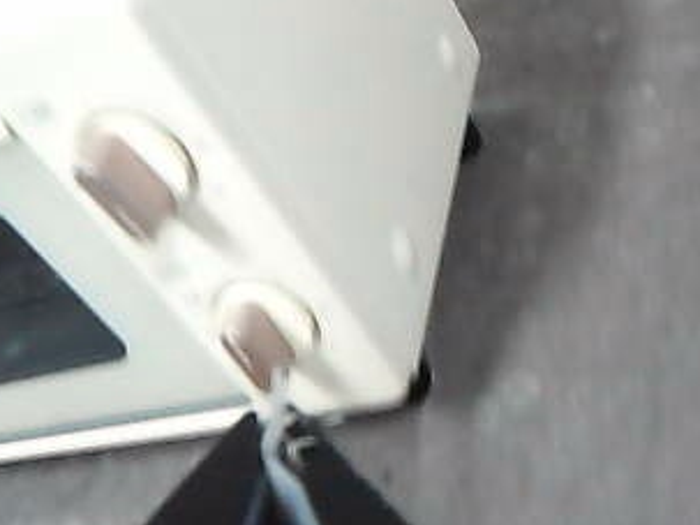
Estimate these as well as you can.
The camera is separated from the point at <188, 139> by 0.298 m.
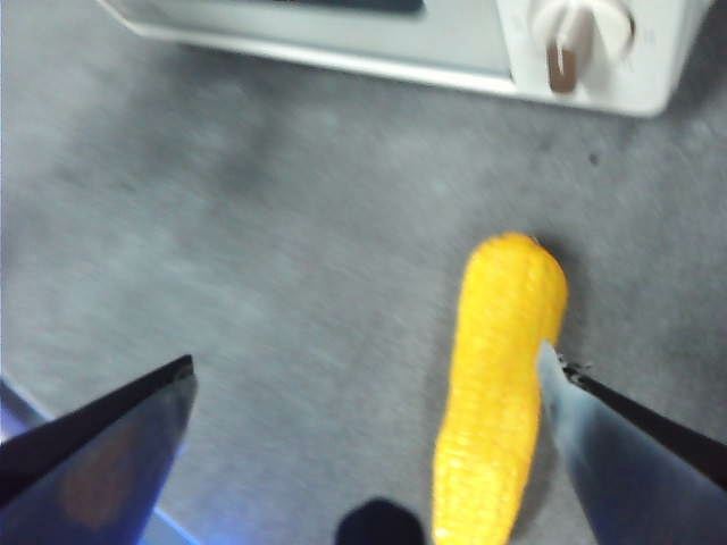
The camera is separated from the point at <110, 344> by 0.328 m.
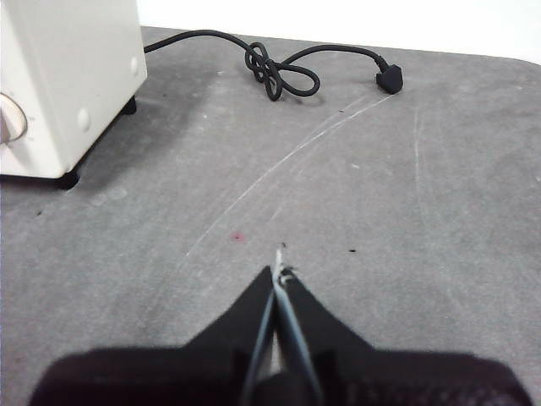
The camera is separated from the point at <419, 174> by 0.374 m.
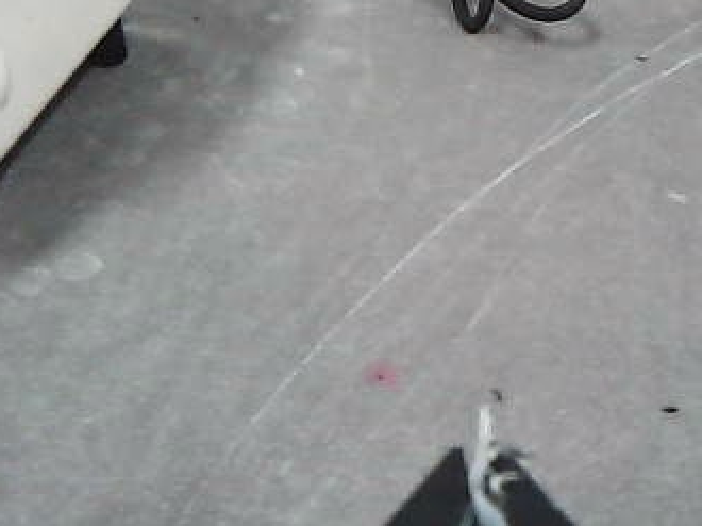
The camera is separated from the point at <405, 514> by 0.104 m.
